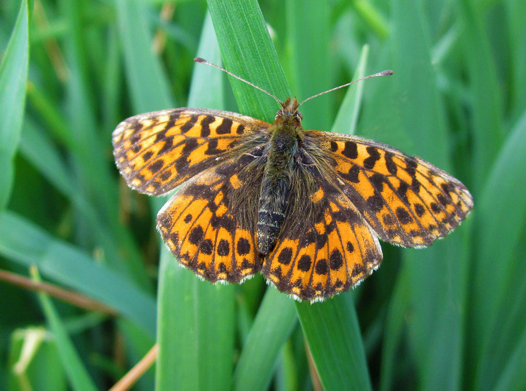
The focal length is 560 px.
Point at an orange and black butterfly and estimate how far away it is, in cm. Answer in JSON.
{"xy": [283, 196], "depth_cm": 5.6}
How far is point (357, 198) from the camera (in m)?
0.05
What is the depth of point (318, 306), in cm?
4.7
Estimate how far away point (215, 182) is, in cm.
5.7
